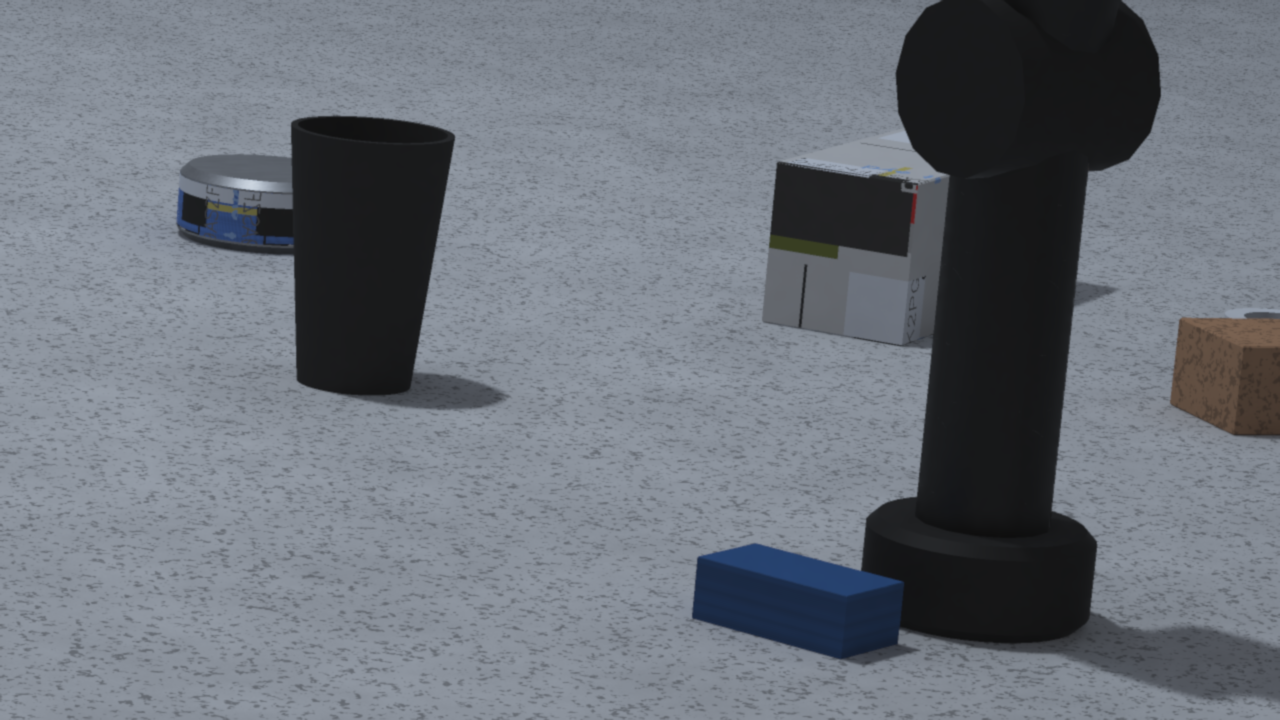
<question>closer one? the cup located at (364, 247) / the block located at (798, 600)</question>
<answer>the block</answer>
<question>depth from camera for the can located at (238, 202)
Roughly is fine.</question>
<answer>approximately 231 centimeters</answer>
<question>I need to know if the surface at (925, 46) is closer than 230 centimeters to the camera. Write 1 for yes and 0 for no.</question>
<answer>1</answer>
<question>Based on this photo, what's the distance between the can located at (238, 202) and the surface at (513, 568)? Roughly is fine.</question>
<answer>approximately 60 centimeters</answer>
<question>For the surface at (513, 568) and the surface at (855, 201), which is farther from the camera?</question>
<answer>the surface at (855, 201)</answer>
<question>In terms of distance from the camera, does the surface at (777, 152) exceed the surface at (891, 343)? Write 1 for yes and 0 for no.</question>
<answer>1</answer>
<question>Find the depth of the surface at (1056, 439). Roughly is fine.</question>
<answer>approximately 172 centimeters</answer>
